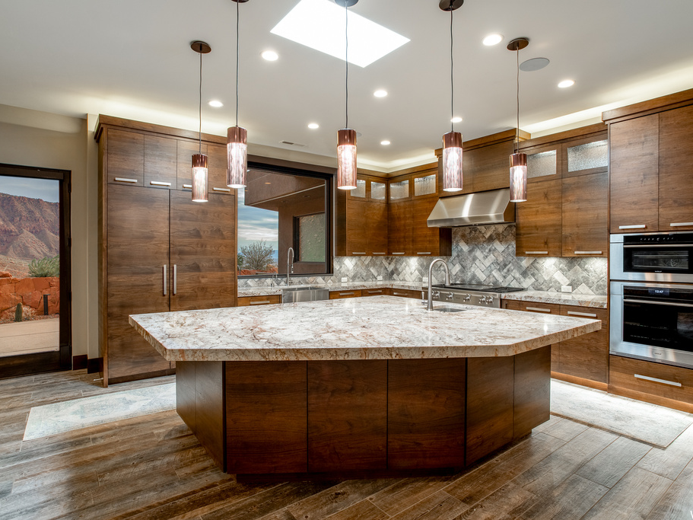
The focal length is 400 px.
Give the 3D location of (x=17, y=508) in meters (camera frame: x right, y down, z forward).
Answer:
(-1.59, 1.20, 1.89)

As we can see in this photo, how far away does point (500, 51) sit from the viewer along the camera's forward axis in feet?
9.52

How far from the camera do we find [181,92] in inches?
143

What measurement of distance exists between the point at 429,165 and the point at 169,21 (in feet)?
12.7

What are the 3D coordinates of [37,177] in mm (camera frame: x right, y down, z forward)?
(-3214, -862, 4067)

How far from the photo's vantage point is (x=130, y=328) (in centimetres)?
381

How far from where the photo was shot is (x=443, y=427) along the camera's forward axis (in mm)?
2132

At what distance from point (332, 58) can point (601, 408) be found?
350 cm

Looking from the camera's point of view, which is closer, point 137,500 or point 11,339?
point 137,500

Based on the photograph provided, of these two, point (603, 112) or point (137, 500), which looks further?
point (603, 112)

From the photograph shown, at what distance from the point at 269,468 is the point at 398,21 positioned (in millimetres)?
2759

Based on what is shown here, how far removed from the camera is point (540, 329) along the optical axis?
2.08 meters

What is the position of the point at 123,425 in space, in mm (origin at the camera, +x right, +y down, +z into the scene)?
(-1613, 1199, 2838)

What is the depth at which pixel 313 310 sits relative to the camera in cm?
280

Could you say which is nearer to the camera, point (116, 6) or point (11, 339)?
point (116, 6)

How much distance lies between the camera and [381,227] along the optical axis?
6280mm

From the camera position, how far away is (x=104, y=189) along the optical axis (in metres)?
3.69

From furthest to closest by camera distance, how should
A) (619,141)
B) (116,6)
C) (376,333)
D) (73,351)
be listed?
1. (73,351)
2. (619,141)
3. (116,6)
4. (376,333)

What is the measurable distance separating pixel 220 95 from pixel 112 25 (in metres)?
1.20

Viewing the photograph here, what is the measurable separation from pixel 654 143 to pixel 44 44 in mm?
4775

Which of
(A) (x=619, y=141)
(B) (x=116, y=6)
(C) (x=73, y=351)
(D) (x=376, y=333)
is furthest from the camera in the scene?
(C) (x=73, y=351)

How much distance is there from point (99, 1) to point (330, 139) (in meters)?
3.04

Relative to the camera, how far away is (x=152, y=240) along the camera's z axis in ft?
12.9
